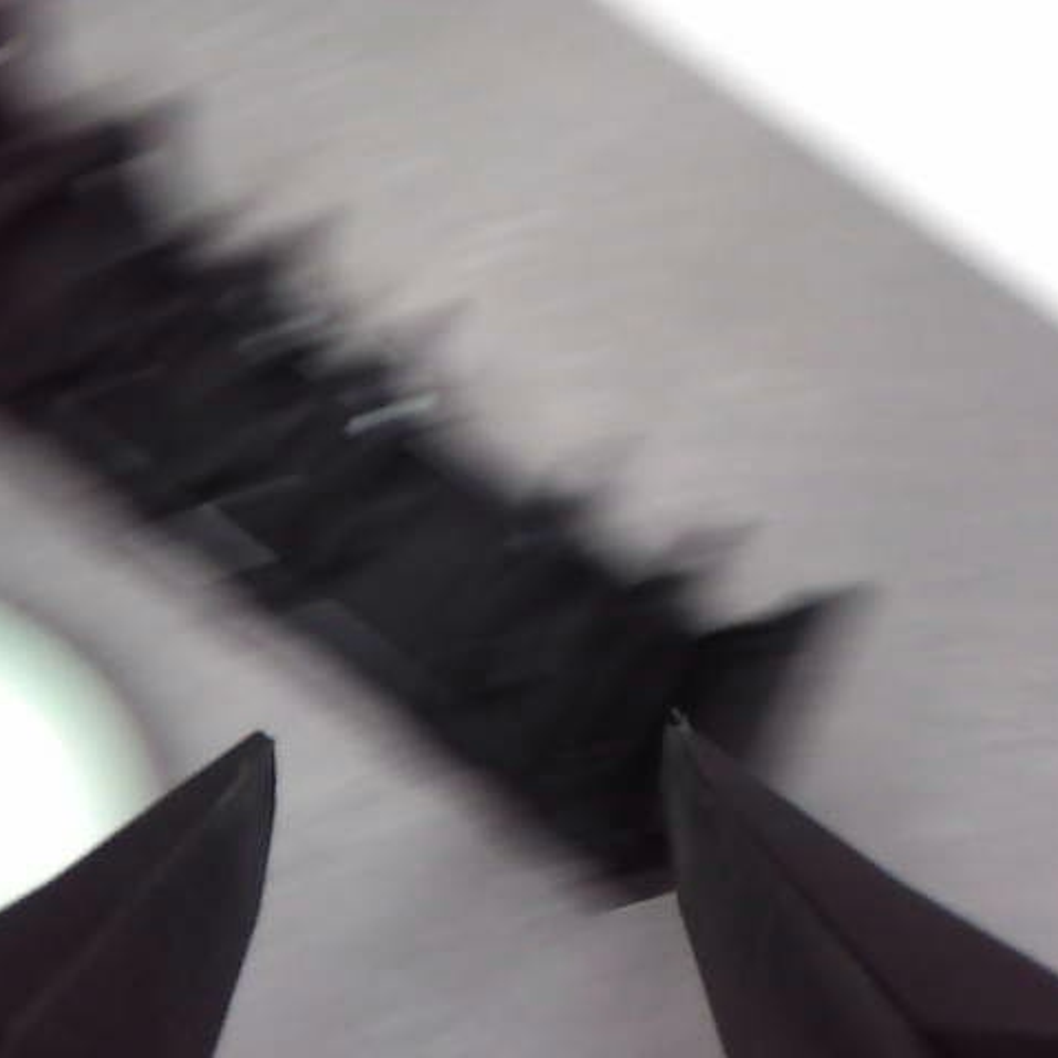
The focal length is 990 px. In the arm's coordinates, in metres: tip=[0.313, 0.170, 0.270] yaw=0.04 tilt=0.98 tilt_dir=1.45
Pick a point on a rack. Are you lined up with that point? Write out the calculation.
Rack: at (343, 506)
Spot straight below the gripper: (288, 1026)
Gap right in the picture ~ -0.002 m
Gap up in the picture ~ 0.176 m
Picture right, in the arm's axes = (cos(yaw), sin(yaw)) = (cos(0.04), sin(0.04)) = (0.999, 0.040)
Picture up, in the arm's axes = (-sin(yaw), cos(yaw)) = (-0.040, 0.999)
Move = gap right * picture right + gap up * picture up = -0.002 * (0.999, 0.040) + 0.176 * (-0.040, 0.999) = (-0.009, 0.176) m
Goal = tip + move = (0.313, 0.170) + (-0.009, 0.176) = (0.304, 0.346) m
Distance to move = sqrt((-0.009)**2 + 0.176**2) = 0.176 m
Lined up (within 0.02 m)? 0.176 >= 0.02, so no
